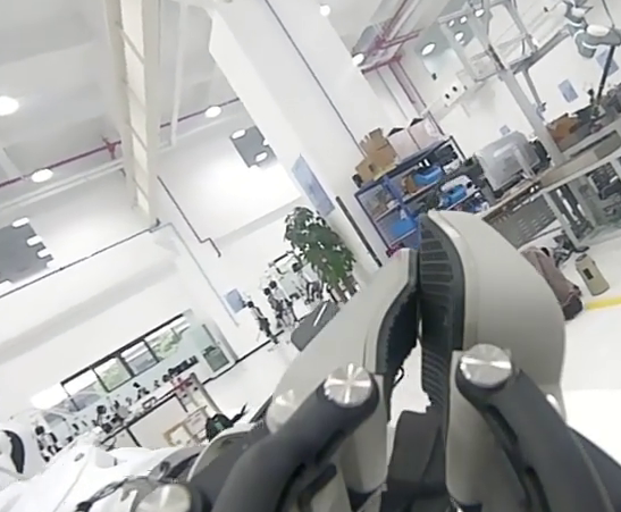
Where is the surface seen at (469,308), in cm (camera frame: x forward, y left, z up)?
(9.4, -3.1, -1.0)

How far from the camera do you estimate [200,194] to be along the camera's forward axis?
7.146 m

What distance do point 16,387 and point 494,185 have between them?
5.984 metres

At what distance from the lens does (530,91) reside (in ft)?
14.514

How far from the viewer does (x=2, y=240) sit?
7373mm

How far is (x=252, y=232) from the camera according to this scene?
7.053m

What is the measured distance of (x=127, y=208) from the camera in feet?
25.100

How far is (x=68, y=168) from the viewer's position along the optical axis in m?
7.670

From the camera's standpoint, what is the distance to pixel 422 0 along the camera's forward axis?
6.506 meters

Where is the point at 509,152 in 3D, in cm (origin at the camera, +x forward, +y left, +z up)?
(434.1, -184.4, 94.7)

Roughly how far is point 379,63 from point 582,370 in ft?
18.372

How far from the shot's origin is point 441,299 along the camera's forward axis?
0.106 metres

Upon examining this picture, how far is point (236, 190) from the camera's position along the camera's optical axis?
7117 mm

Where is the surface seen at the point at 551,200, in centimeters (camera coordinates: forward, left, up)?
(395.5, -206.0, 47.2)

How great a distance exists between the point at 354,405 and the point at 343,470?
0.011m
